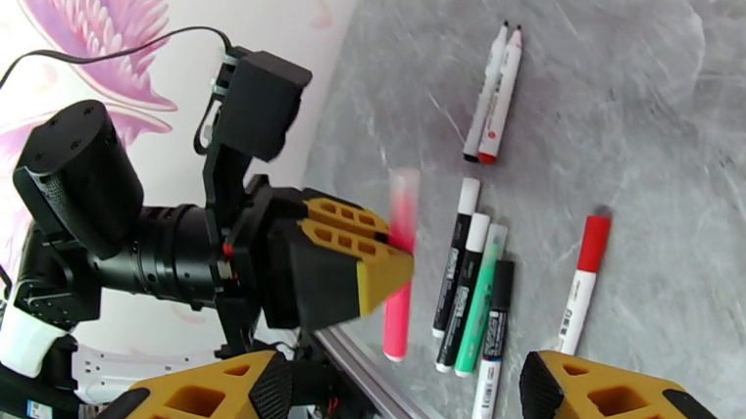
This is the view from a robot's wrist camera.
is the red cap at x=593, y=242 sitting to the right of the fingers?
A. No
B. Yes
B
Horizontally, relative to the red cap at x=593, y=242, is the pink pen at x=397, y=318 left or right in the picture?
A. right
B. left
B
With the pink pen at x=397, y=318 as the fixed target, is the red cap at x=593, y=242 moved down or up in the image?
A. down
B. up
A
